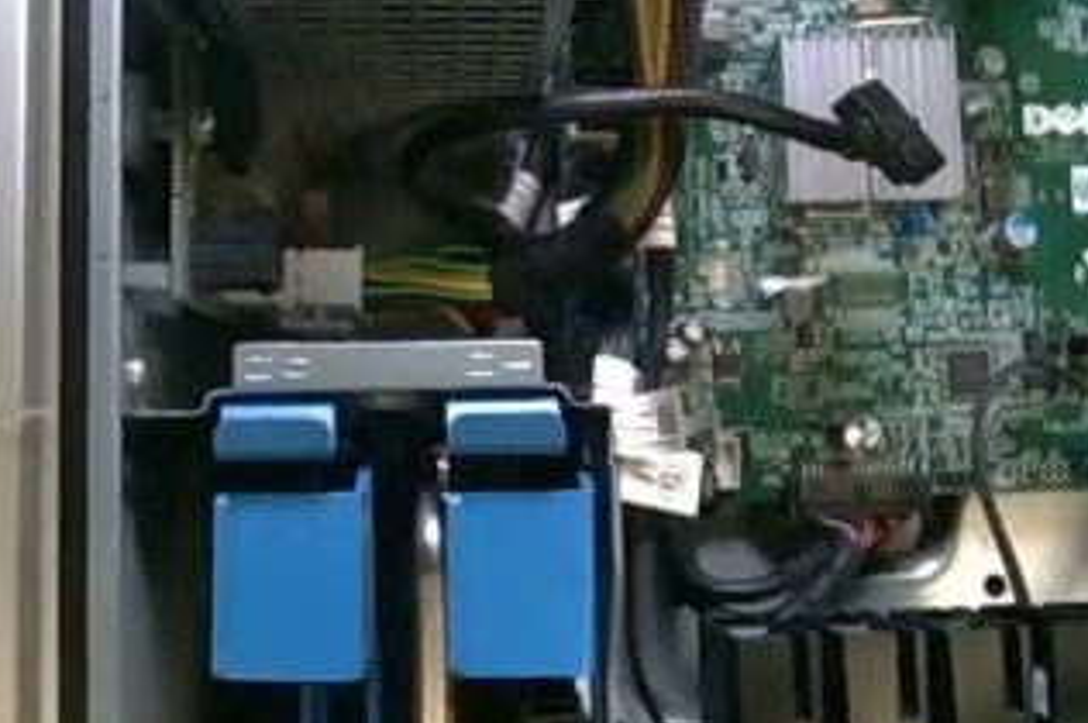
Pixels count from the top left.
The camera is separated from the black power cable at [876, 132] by 280 mm.
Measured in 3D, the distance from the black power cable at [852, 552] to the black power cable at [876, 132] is 105 mm.
